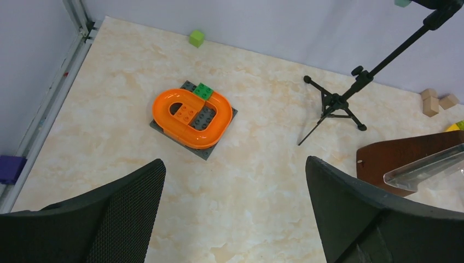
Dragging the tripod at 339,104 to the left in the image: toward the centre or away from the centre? toward the centre
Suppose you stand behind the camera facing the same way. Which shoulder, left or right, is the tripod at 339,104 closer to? right
